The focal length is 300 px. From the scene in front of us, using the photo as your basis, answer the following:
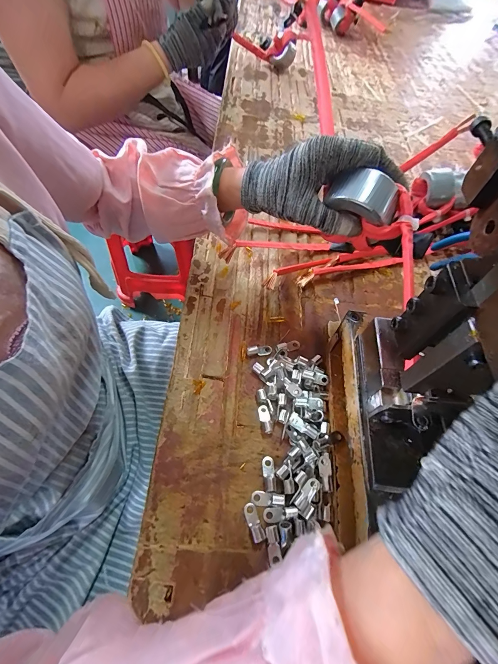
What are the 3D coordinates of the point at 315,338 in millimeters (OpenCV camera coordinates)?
(85, 8, 386)

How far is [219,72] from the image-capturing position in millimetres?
1549

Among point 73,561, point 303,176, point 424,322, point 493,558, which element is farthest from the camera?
point 73,561

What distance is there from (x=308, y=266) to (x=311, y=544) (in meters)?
0.37

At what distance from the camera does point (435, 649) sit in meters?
0.08

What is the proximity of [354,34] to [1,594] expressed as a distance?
5.195 ft

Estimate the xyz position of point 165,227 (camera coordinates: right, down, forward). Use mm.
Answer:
(-99, -124, 357)

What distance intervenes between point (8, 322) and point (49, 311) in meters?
0.02

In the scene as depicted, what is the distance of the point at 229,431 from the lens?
0.32 meters

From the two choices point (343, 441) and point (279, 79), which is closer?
point (343, 441)

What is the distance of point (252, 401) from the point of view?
342mm

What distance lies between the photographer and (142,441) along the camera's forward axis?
1.387ft

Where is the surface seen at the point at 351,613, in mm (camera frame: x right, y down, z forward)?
(31, 86, 92)

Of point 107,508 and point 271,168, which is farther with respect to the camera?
point 107,508

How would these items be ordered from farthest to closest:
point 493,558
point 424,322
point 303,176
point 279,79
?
point 279,79 > point 303,176 > point 424,322 > point 493,558

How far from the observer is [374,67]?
89.5 centimetres

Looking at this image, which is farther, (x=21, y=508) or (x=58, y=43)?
(x=58, y=43)

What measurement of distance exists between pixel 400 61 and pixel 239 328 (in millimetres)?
1100

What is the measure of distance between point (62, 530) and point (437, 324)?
465 millimetres

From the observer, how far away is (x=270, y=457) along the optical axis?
31.2 cm

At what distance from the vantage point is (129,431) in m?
0.42

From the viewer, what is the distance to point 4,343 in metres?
0.19

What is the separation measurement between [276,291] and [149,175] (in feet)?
0.70
